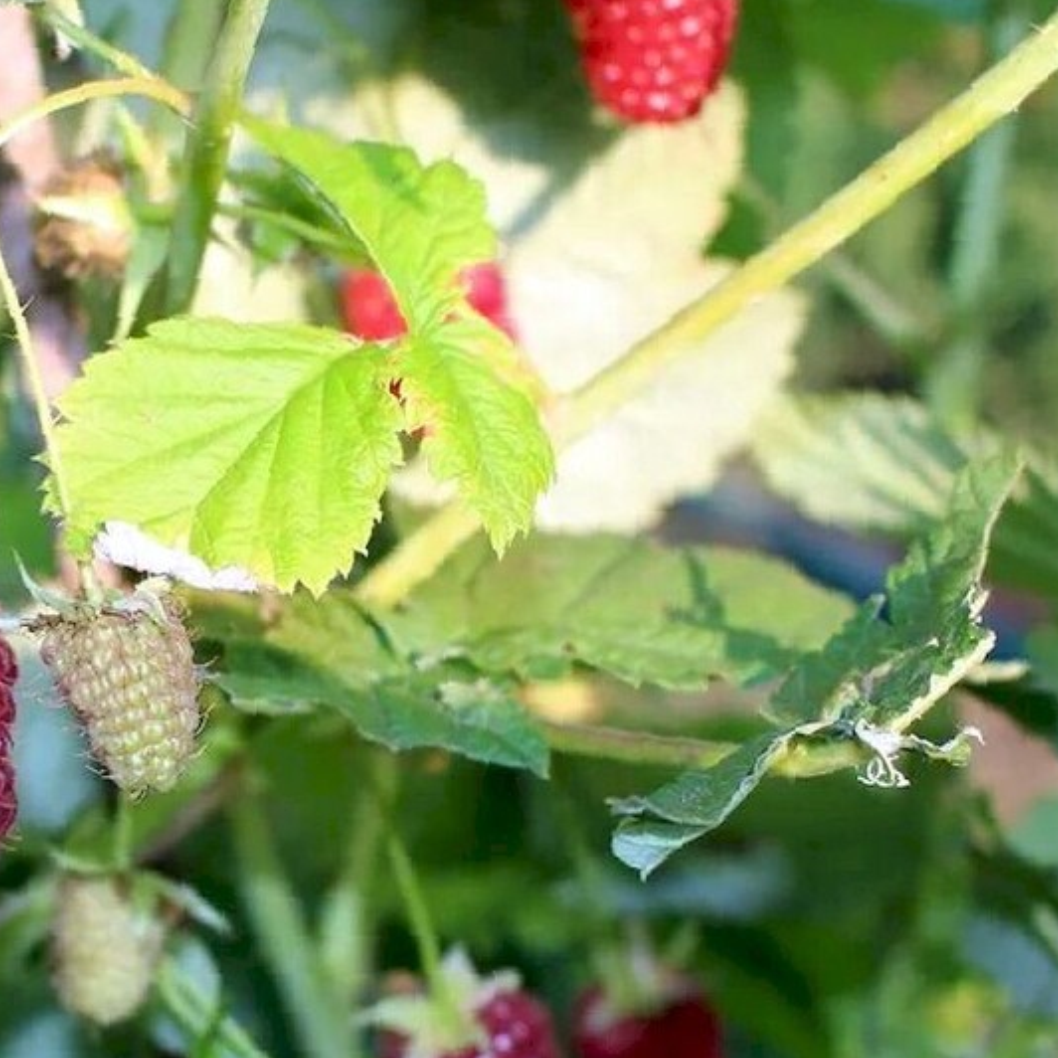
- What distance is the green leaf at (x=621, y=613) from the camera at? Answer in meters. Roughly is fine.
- 0.33 m.
